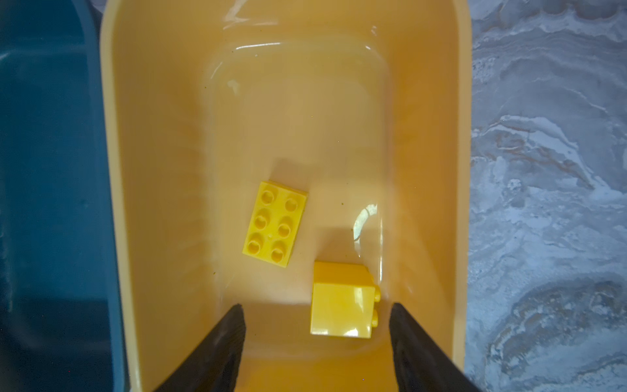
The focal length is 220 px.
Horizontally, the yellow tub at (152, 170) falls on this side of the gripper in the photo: left
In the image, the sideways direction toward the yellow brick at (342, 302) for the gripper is right.
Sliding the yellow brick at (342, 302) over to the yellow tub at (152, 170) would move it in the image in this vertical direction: up.
